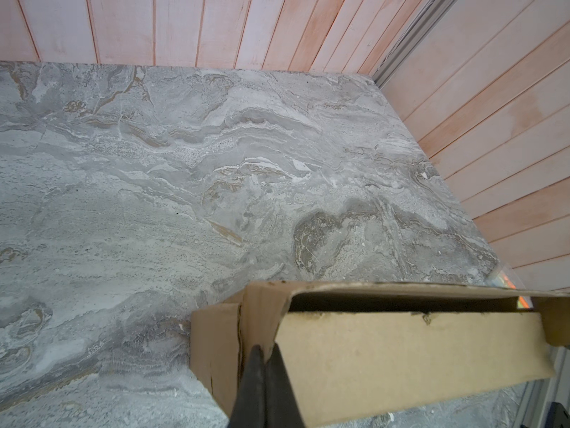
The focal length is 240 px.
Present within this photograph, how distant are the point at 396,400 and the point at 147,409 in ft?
0.664

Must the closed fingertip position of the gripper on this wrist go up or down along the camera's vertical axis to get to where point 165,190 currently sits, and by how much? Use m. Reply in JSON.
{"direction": "up", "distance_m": 0.080}

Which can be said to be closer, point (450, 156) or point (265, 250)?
point (265, 250)

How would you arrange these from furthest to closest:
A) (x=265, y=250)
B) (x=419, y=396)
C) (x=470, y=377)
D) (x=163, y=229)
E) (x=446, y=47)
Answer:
(x=446, y=47)
(x=265, y=250)
(x=163, y=229)
(x=470, y=377)
(x=419, y=396)

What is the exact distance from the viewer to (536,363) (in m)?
0.213

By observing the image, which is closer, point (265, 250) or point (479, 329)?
point (479, 329)

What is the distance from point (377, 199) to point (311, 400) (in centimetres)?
42.0

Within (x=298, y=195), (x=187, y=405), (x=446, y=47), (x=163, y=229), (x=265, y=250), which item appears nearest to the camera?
(x=187, y=405)

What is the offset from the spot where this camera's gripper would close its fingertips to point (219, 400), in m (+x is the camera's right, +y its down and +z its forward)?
(-0.027, 0.042, 0.033)

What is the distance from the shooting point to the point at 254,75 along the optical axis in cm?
46.9

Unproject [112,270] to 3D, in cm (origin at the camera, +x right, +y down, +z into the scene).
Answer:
(-17.5, 5.4, 22.6)

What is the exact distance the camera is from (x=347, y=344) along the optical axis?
0.128 meters

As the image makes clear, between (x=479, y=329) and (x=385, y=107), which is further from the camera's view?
(x=385, y=107)

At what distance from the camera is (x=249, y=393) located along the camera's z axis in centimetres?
6.7

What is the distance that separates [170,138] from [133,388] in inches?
10.74

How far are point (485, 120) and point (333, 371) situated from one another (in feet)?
2.381

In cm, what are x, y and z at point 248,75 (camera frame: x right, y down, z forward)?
(-7.2, -24.7, 46.2)

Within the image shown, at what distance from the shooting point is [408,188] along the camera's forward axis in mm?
553

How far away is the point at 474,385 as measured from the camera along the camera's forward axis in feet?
0.554

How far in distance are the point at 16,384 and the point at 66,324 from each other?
0.046m

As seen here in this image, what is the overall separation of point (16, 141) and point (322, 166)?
413mm

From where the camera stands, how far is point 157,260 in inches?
9.83

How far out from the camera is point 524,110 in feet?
1.874

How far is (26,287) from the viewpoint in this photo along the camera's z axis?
0.623 feet

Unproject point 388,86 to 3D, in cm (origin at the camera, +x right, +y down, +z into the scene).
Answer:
(30.3, -35.2, 75.1)

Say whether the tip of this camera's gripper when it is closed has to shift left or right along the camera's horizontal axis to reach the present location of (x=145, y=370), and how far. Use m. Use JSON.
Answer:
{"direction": "left", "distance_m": 0.119}

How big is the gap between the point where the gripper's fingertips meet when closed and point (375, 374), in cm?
7.5
